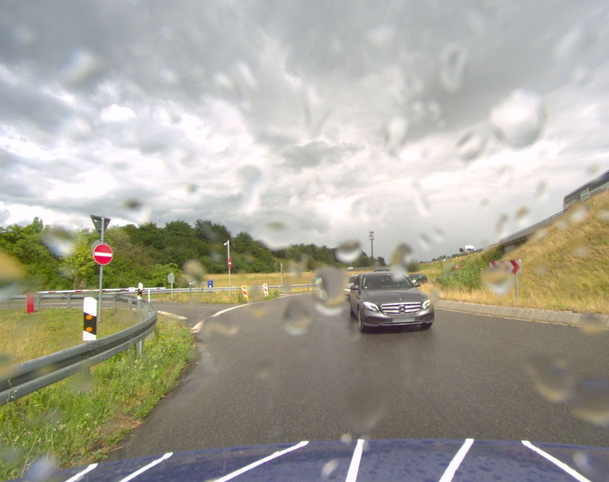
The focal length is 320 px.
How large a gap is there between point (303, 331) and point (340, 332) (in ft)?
3.53

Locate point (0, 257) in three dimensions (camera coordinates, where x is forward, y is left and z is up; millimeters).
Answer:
(37694, 29070, -2089)

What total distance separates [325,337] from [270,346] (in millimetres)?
1383

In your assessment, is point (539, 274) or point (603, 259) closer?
point (603, 259)

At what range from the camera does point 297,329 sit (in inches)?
367

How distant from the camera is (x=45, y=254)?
38363 millimetres

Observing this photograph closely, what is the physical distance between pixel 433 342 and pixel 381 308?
55.2 inches

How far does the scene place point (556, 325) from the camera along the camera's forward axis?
6774 millimetres

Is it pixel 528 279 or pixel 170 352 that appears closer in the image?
pixel 170 352

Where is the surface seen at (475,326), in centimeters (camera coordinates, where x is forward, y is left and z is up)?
(806, -482, -236)

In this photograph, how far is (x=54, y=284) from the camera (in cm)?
3718

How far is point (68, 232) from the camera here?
1699 inches

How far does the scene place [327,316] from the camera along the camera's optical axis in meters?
11.6

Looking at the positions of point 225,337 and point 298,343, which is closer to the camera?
point 298,343

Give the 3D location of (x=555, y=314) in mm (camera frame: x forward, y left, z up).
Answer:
(7537, -6899, -1969)

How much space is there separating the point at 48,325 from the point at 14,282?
29453mm

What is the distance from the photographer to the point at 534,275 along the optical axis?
12.9 meters

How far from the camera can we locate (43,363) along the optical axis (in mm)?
8000

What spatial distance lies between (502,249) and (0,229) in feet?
231

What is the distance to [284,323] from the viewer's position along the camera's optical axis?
419 inches

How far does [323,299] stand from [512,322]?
1315cm

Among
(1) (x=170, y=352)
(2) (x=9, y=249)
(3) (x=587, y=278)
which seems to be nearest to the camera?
(1) (x=170, y=352)

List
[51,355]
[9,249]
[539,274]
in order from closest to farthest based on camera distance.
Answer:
1. [51,355]
2. [539,274]
3. [9,249]
